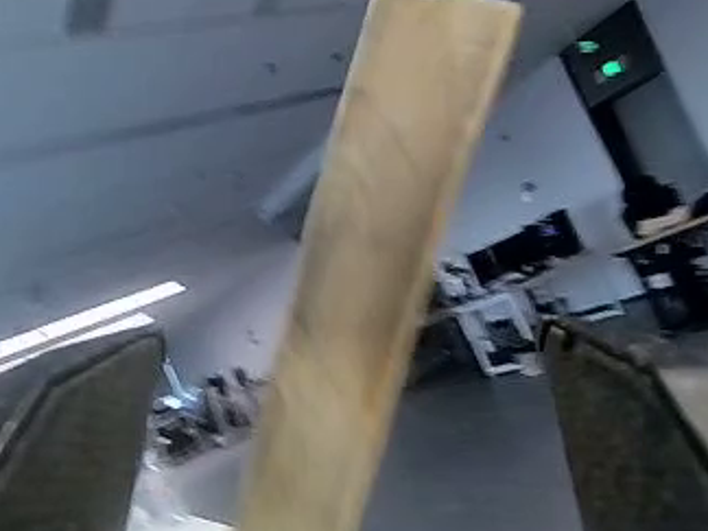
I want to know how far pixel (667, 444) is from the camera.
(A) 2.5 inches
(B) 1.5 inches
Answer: A
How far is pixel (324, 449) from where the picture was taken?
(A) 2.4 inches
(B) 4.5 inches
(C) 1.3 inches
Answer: B
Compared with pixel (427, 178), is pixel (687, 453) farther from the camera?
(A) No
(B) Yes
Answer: A
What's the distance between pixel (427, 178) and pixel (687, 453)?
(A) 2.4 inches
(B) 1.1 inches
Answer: A
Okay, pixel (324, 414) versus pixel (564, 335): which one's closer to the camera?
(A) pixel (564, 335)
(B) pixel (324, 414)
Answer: A
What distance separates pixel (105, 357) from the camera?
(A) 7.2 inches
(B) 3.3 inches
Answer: B
